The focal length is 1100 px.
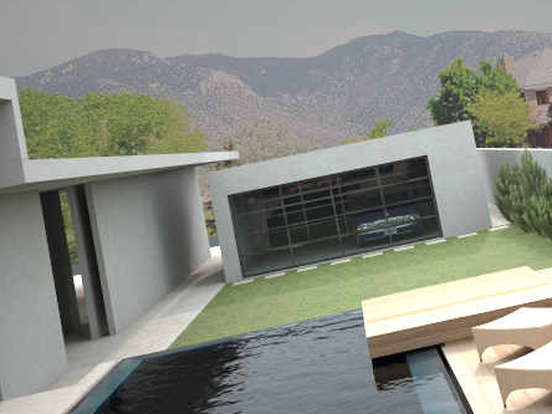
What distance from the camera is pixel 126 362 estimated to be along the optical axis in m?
14.3

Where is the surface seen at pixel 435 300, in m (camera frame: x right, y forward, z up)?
(1.74, 12.08, -1.01)

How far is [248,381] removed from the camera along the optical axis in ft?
37.2

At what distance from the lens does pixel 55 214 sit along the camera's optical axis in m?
25.2

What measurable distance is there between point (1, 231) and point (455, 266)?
8988 mm

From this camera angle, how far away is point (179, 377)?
12.4 m

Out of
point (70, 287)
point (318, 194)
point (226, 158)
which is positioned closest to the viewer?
point (70, 287)

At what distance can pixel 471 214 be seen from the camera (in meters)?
27.9

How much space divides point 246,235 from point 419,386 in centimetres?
1905

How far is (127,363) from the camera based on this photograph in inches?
559

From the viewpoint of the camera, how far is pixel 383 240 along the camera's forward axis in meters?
28.2

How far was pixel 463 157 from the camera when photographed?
27.8 metres

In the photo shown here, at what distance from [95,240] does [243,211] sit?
21.5 feet

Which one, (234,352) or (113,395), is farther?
(234,352)

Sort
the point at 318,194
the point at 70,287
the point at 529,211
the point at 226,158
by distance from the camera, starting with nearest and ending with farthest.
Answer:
the point at 529,211 → the point at 70,287 → the point at 318,194 → the point at 226,158

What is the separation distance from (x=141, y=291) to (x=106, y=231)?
285 cm

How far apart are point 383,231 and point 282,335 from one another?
14731 mm

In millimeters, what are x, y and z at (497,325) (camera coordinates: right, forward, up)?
(1942, 9715, -1033)

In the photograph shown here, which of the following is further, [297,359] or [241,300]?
[241,300]

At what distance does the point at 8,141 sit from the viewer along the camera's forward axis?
1246cm

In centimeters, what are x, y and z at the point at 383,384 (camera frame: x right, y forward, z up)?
(94, 978, -152)

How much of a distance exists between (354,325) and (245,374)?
6.62ft

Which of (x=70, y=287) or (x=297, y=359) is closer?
(x=297, y=359)
